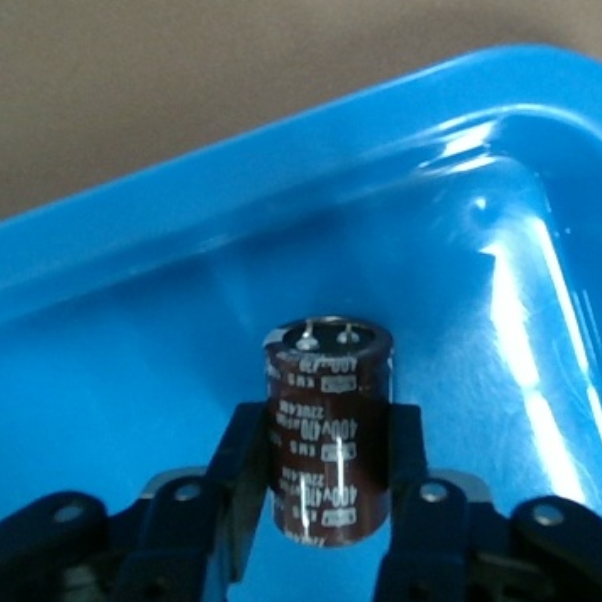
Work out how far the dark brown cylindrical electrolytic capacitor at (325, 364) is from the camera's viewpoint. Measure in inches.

5.5

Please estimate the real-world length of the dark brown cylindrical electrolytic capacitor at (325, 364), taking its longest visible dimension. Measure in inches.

2.0

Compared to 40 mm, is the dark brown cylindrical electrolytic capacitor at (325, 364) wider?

No.

